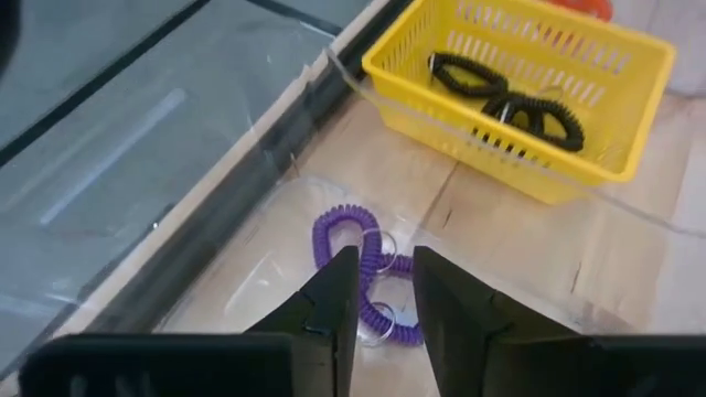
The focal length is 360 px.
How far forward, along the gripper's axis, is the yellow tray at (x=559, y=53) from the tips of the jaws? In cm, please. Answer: 16.6 centimetres
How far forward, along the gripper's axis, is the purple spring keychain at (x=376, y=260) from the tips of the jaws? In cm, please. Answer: 8.3 centimetres
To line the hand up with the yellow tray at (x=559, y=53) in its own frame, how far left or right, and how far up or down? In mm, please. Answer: right: 129 millimetres, up: 68 millimetres
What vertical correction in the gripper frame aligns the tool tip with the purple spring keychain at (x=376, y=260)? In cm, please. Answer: down: 4.5 centimetres
